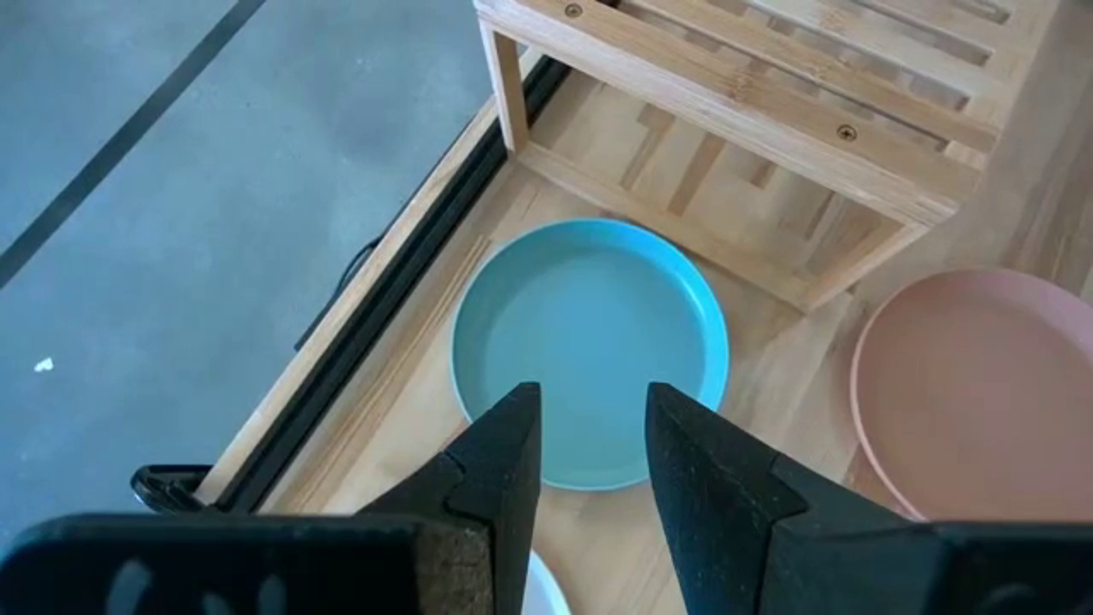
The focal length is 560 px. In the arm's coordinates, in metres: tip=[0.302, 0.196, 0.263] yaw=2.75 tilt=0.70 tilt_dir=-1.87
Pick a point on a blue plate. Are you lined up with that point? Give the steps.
Blue plate: pixel (590, 318)
Spot straight below the gripper: (600, 480)
Gap right in the picture: about -0.003 m
Gap up in the picture: about 0.112 m
Picture right, in the arm's axes = (cos(yaw), sin(yaw)) = (cos(2.75), sin(2.75)) = (-0.924, 0.382)
Picture up, in the arm's axes = (-sin(yaw), cos(yaw)) = (-0.382, -0.924)
Move = gap right * picture right + gap up * picture up = -0.003 * (-0.924, 0.382) + 0.112 * (-0.382, -0.924) = (-0.040, -0.105) m
Goal = tip + move = (0.302, 0.196) + (-0.040, -0.105) = (0.262, 0.091) m
Length of the move = sqrt((-0.040)^2 + (-0.105)^2) = 0.112 m
Lined up (within 0.02 m)? 0.112 >= 0.02, so no
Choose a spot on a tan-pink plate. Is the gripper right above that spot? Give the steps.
Tan-pink plate: pixel (974, 352)
Spot straight below the gripper: (600, 480)
Gap right in the picture: about 0.259 m
Gap up in the picture: about 0.081 m
Picture right, in the arm's axes = (cos(yaw), sin(yaw)) = (cos(2.75), sin(2.75)) = (-0.924, 0.382)
Picture up, in the arm's axes = (-sin(yaw), cos(yaw)) = (-0.382, -0.924)
Move = gap right * picture right + gap up * picture up = 0.259 * (-0.924, 0.382) + 0.081 * (-0.382, -0.924) = (-0.270, 0.024) m
Goal = tip + move = (0.302, 0.196) + (-0.270, 0.024) = (0.032, 0.220) m
Length of the move = sqrt((-0.270)^2 + 0.024^2) = 0.271 m
Lined up (within 0.02 m)? 0.271 >= 0.02, so no
